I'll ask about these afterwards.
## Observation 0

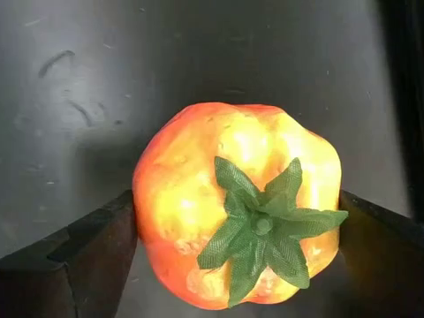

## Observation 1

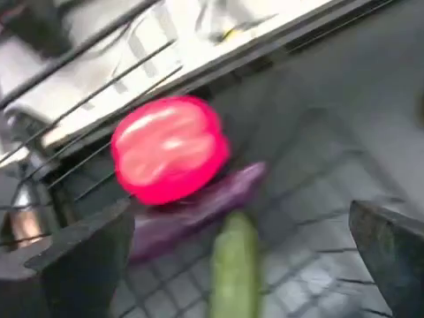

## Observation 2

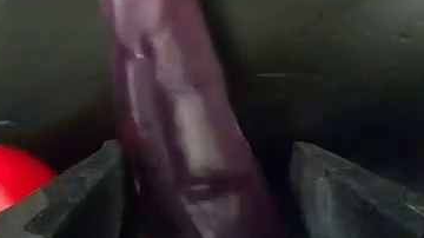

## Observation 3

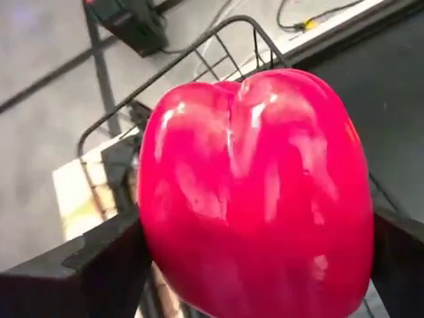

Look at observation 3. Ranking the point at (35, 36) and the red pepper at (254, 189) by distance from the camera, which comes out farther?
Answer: point at (35, 36)
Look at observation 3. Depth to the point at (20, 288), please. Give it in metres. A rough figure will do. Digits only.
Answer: 0.05
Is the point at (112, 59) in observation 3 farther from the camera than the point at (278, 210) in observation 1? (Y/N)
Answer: Y
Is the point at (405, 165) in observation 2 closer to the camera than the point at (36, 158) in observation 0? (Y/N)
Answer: Y
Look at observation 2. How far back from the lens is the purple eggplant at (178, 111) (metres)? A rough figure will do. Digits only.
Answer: 0.09
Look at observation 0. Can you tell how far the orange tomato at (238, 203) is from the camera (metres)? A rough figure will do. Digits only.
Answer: 0.09
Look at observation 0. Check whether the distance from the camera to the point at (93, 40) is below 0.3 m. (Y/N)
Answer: Y
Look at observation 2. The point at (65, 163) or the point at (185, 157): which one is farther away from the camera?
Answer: point at (65, 163)
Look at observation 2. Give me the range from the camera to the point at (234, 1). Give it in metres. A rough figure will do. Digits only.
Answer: 0.10
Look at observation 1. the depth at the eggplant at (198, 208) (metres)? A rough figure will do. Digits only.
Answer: 0.23
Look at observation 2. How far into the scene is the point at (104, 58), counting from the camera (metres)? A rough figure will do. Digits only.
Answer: 0.12
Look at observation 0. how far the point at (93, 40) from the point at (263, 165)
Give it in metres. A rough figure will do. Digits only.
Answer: 0.10
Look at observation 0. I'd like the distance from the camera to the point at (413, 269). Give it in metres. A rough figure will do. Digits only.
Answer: 0.07
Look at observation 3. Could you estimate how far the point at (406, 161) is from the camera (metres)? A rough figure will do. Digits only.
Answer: 0.29
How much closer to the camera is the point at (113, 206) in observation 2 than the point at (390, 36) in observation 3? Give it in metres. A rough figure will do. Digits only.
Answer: 0.23
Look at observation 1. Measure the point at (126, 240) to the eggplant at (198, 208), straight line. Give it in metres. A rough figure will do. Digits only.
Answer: 0.13
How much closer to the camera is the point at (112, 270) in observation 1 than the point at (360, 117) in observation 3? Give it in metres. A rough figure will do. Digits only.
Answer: 0.23
